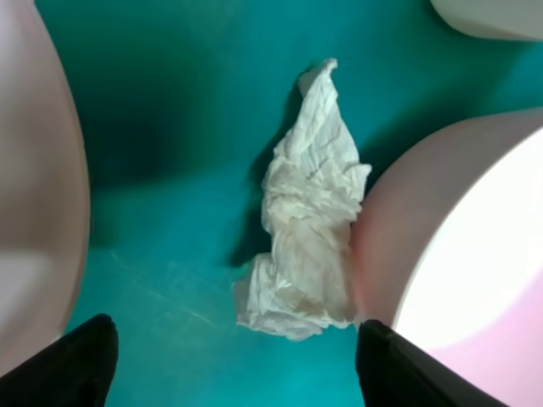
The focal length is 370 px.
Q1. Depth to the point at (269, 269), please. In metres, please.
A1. 0.113

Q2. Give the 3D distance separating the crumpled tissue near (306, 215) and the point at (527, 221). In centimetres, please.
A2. 10.0

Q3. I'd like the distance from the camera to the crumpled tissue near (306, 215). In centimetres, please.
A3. 11.0

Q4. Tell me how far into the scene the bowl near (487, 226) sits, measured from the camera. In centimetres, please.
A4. 14.8

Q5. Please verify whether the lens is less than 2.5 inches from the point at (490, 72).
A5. No

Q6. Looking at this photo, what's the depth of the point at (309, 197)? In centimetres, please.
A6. 10.8

